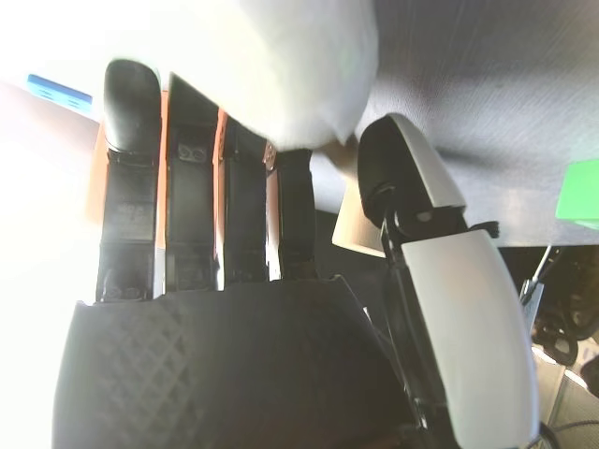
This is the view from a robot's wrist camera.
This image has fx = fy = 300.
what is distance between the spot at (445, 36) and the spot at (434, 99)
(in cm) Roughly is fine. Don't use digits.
three centimetres
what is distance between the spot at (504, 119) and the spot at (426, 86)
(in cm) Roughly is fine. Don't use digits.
four centimetres
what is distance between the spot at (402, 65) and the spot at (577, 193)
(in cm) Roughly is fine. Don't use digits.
eleven centimetres
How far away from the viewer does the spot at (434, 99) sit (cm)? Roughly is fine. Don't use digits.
twelve centimetres
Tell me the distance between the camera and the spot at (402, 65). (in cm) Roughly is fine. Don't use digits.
ten centimetres
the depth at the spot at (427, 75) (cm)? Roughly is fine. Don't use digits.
ten centimetres
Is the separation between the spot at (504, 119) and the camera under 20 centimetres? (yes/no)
yes
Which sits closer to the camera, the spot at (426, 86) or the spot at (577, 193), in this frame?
the spot at (426, 86)
